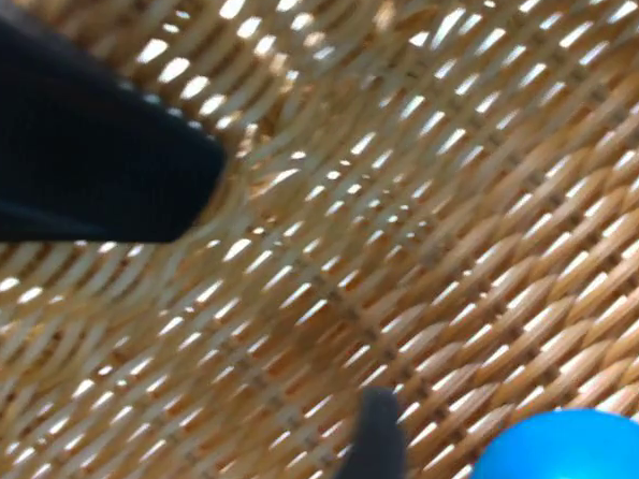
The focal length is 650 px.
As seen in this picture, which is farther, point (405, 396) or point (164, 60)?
point (405, 396)

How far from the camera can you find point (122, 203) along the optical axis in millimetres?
113

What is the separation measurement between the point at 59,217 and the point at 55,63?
25 mm

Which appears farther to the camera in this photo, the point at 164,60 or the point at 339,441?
the point at 339,441

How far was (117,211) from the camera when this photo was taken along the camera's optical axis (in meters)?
0.113

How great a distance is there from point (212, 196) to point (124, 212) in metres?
0.023

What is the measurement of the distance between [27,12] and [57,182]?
27 mm

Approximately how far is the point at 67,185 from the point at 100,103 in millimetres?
16

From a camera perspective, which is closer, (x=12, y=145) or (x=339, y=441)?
(x=12, y=145)

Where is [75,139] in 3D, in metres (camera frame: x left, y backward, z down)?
(0.039, -0.108, -0.016)

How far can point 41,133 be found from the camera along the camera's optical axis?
0.104 metres

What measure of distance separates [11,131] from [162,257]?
0.154 feet

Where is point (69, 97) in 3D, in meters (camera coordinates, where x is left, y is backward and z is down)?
(0.038, -0.102, -0.022)

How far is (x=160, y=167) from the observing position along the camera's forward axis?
0.117 metres

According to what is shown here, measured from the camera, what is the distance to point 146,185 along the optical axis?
4.58 inches

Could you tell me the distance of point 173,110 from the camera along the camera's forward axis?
0.123 metres

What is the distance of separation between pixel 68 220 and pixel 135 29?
0.033 meters

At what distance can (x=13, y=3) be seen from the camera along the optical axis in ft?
0.310

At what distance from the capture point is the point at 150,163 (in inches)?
4.61

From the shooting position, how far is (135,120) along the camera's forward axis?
0.112 metres

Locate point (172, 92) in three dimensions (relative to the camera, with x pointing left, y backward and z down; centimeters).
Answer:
(2.7, -12.2, -2.7)
